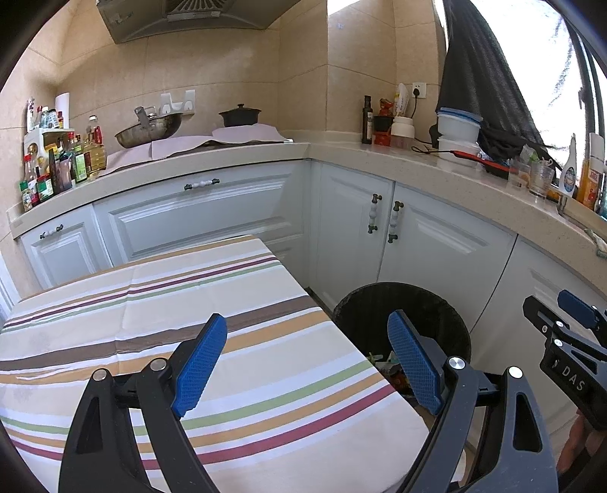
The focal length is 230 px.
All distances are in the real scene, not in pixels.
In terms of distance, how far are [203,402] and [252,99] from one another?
53.68 inches

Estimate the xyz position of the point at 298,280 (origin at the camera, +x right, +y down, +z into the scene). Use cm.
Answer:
(-4.0, 11.9, 109.9)

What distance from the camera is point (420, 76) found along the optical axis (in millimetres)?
778

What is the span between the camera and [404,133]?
32.74 inches

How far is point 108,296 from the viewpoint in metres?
0.307

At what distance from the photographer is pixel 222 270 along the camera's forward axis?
0.396 m

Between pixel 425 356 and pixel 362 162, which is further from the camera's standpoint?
pixel 362 162

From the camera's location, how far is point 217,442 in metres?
0.151

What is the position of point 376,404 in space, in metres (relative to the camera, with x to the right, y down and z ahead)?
(0.070, 0.151, 0.192)

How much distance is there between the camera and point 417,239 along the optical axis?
0.541m

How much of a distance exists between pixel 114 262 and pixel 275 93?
1194 millimetres

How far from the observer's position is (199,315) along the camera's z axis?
0.296m

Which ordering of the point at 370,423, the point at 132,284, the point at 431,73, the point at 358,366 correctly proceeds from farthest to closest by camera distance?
the point at 431,73, the point at 132,284, the point at 358,366, the point at 370,423

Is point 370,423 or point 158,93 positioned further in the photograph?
point 158,93

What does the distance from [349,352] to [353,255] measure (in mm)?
554

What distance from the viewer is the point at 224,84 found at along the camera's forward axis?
3.099 ft

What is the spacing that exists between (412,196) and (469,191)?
0.169 m
